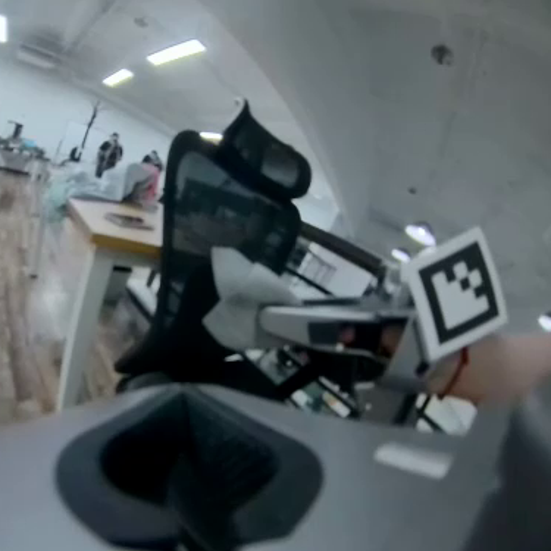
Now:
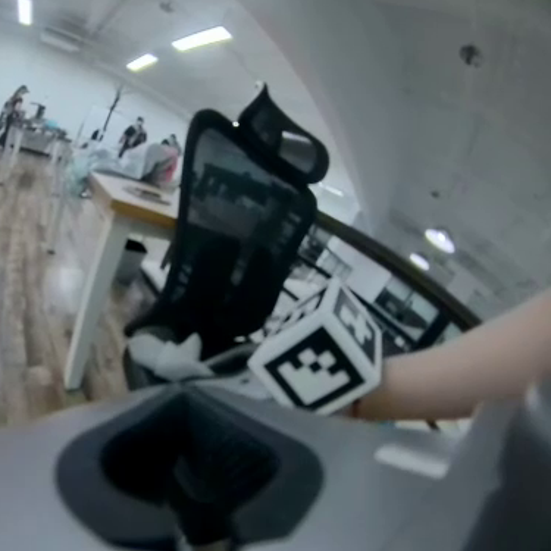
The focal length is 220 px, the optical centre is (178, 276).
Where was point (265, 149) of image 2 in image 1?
[247, 167]
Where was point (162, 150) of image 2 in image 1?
[142, 169]
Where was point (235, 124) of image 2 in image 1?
[217, 145]
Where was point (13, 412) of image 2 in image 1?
hidden
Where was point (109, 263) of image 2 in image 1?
[94, 296]
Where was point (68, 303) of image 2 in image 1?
[55, 330]
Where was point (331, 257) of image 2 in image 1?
[313, 260]
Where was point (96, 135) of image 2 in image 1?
[74, 153]
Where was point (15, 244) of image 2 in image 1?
out of view
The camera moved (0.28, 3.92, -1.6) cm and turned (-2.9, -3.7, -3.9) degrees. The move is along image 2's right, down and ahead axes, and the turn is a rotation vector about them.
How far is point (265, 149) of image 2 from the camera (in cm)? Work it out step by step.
Match in image 1: (247, 167)
Lens distortion: too large to triangulate
Depth ≈ 48.5 cm
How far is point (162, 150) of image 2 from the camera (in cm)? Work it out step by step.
Match in image 1: (142, 169)
Lens distortion: too large to triangulate
Depth ≈ 95.1 cm
